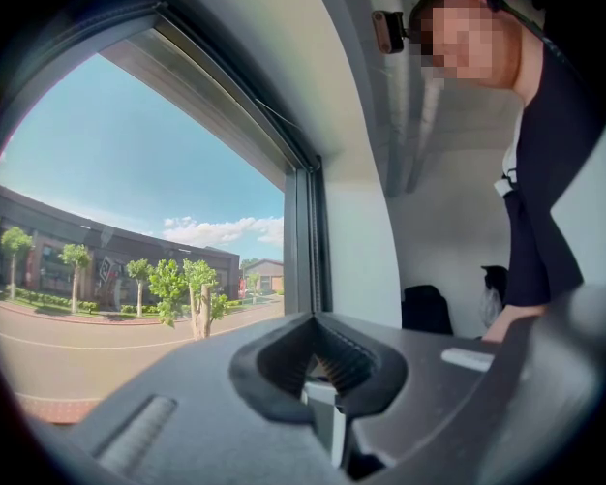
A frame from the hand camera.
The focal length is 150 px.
Would you say the point at (350,123) or the point at (205,173) is farther from the camera? Answer in a sentence.
Ranking the point at (350,123) and the point at (205,173) by depth, the farther comes out as the point at (350,123).

in the picture how much farther away the point at (283,200) is than the point at (352,255)
Answer in a sentence.
The point at (283,200) is more remote from the camera than the point at (352,255) by 0.130 meters.

In terms of distance from the camera, by what margin does the point at (418,275) exceed the point at (314,119)? Answer in a sentence.
The camera's distance to the point at (418,275) is greater than its distance to the point at (314,119) by 0.546 meters.

distance from camera to the point at (343,176)? Answer in a sentence.
The distance from the camera to the point at (343,176) is 0.611 meters.

Between the point at (205,173) and the point at (283,200), what's the distance? Answer in a sentence.
Measured in 3D, the distance from the point at (205,173) to the point at (283,200) is 0.349 meters.

